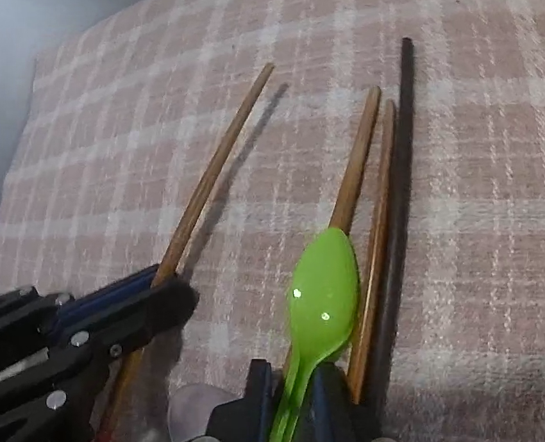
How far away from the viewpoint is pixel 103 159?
0.199 metres

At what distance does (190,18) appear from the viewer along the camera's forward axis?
204 millimetres

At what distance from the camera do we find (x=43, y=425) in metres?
0.083

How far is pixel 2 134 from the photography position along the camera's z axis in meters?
0.301

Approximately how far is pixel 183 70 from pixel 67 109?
104 millimetres

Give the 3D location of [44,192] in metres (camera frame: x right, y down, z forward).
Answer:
(-0.143, -0.021, 0.219)

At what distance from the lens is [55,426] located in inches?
3.37

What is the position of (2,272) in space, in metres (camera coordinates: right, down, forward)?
(-0.186, 0.030, 0.224)

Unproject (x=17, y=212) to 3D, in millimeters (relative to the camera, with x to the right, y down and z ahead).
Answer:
(-176, -10, 233)

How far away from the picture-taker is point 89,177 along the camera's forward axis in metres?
0.201

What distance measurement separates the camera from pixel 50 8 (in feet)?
0.937

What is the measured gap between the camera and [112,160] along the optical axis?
195 millimetres

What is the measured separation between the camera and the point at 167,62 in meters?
0.199

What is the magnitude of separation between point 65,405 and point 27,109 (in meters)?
0.321
